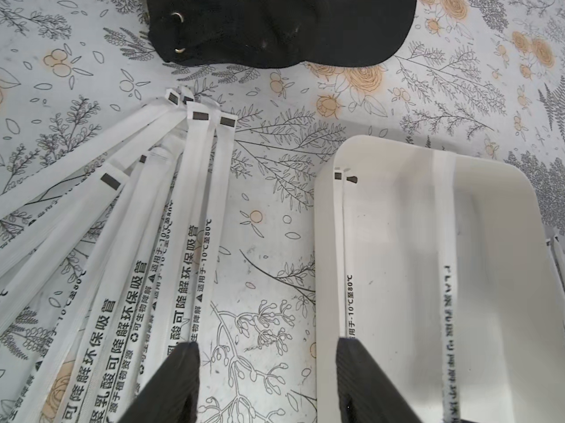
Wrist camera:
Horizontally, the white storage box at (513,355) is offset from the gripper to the right.
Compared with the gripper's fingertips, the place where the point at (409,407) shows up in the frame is lower.
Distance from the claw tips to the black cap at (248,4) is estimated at 19.1 centimetres.
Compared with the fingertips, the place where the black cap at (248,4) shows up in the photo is higher.
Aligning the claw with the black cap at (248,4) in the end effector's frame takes 0.9 centimetres to the left and 9.8 centimetres up.
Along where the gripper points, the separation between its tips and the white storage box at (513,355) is 8.8 centimetres.
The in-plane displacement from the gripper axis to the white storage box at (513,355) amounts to 19.5 centimetres to the right and 12.9 centimetres down.
